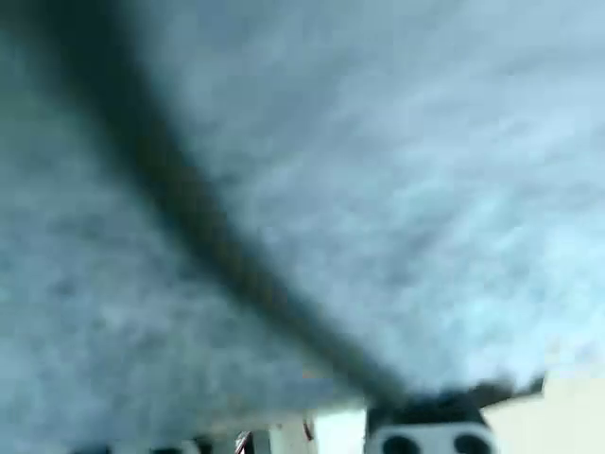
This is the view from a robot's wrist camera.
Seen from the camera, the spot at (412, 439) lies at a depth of 7.7 cm.
